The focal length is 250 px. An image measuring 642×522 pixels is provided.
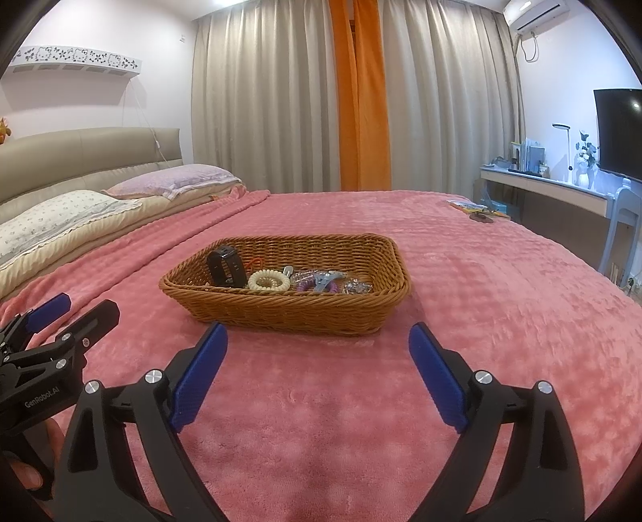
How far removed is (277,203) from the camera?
1123 mm

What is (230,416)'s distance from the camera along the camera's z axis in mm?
159

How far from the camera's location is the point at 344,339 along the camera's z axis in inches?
9.77

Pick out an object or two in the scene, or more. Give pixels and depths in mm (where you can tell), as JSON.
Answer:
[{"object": "desk", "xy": [550, 185]}, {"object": "cream coil bracelet", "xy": [269, 281]}, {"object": "white shelf", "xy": [76, 64]}, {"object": "black watch", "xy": [227, 267], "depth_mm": 313}, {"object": "basket", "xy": [289, 309], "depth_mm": 234}]

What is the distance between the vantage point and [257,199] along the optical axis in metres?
1.23

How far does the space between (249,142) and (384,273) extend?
2078mm

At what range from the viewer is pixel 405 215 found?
76.1 centimetres

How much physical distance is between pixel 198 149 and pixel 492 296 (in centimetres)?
251.6

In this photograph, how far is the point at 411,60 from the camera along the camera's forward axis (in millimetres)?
1483

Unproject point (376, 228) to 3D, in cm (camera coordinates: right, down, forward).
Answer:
(14.6, -8.4, 62.6)

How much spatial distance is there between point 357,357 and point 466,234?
504 millimetres

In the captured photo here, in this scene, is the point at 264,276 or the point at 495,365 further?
the point at 264,276

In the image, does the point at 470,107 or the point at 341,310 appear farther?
the point at 470,107

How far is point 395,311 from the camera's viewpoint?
0.29 m

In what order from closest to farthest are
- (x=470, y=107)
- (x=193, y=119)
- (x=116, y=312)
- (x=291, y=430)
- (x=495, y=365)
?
(x=116, y=312) → (x=291, y=430) → (x=495, y=365) → (x=470, y=107) → (x=193, y=119)

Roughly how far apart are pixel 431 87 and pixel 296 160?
134.8 centimetres

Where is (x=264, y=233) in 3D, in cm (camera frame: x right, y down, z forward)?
(-14.9, -7.3, 64.5)

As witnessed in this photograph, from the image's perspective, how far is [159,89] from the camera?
4.397 feet
